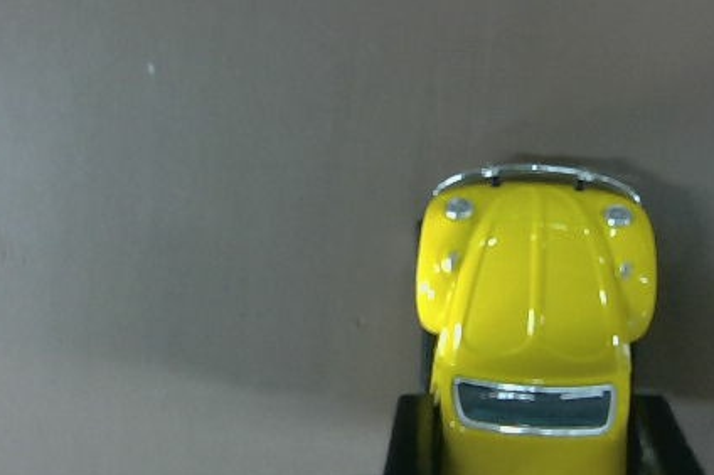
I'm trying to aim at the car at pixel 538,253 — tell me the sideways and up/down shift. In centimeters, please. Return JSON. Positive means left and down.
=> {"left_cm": 0.0, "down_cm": -4.2}
